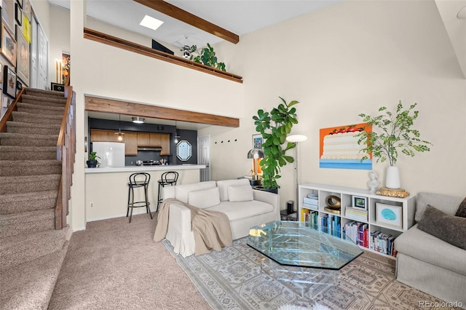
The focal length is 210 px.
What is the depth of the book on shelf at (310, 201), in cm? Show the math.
Opposite edges: (302, 200), (318, 202)
Actual span: about 26.5 cm
Apparent span = sqrt((318 - 302)^2 + (202 - 200)^2) = 16 px
Depth = focal length * actual span / apparent span = 210 * 26.5 / 16 = 347.8 cm
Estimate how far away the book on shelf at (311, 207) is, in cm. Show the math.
Opposite edges: (302, 205), (318, 207)
Actual span: about 27.1 cm
Apparent span = sqrt((318 - 302)^2 + (207 - 205)^2) = 16 px
Depth = focal length * actual span / apparent span = 210 * 27.1 / 16 = 355.7 cm
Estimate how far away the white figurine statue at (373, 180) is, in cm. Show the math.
Opposite edges: (374, 170), (372, 192)
Actual span: about 32.2 cm
Apparent span = sqrt((374 - 372)^2 + (192 - 170)^2) = 22 px
Depth = focal length * actual span / apparent span = 210 * 32.2 / 22 = 307.4 cm
